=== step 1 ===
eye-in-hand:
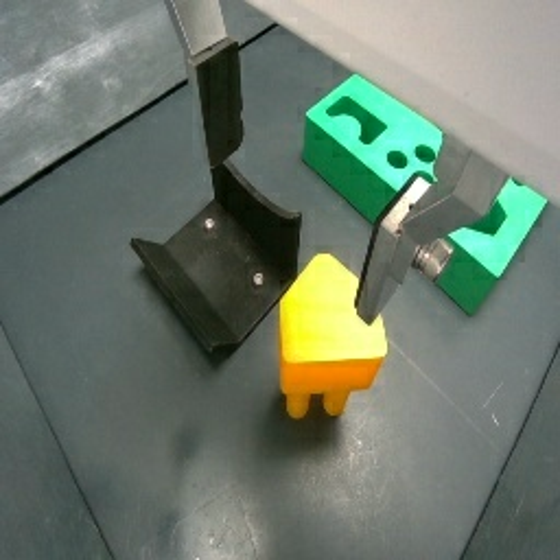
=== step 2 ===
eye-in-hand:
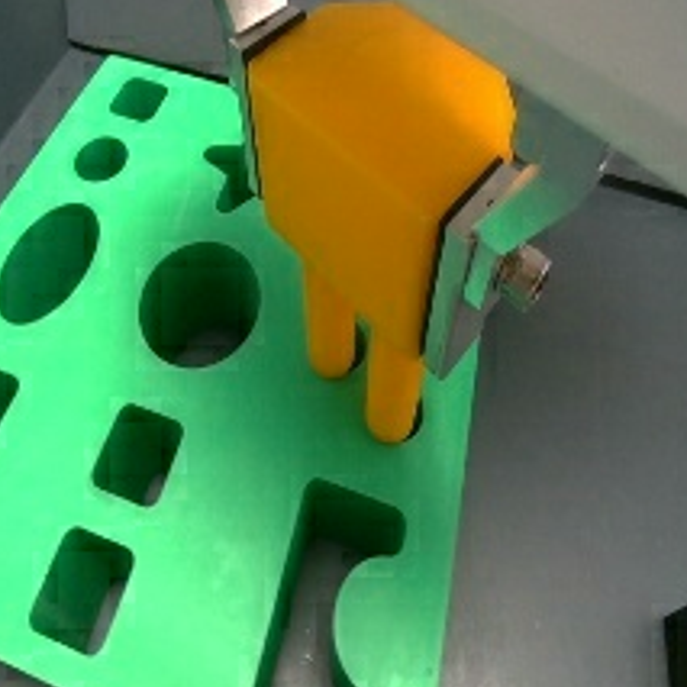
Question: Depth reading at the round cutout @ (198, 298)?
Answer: 0.253 m

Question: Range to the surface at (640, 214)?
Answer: 0.329 m

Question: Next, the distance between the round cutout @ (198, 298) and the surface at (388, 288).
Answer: 0.148 m

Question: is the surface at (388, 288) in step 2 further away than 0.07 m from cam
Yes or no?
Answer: Yes

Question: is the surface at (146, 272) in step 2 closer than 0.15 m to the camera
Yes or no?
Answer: No

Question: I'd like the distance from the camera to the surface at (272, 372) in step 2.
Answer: 0.205 m

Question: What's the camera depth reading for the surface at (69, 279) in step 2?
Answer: 0.258 m

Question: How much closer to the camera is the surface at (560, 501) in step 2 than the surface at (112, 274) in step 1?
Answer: 0.107 m

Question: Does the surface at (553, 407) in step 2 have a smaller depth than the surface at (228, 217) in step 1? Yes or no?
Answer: Yes

